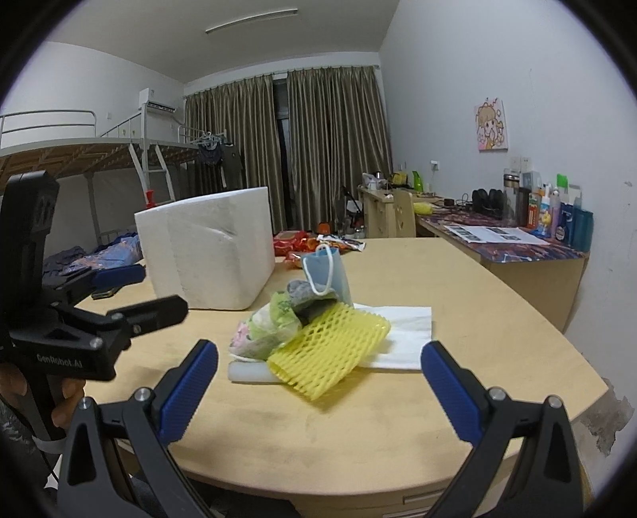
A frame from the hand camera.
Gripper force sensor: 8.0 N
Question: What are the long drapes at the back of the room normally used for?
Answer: Covering the window and blocking light

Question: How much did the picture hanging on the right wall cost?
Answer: I can't tell its price from a photo.

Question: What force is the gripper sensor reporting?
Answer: 8.0 N

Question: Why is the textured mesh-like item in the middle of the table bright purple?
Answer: It's yellow, not purple

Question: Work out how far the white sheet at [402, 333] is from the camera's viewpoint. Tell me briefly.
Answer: Its depth is about 0.25m.

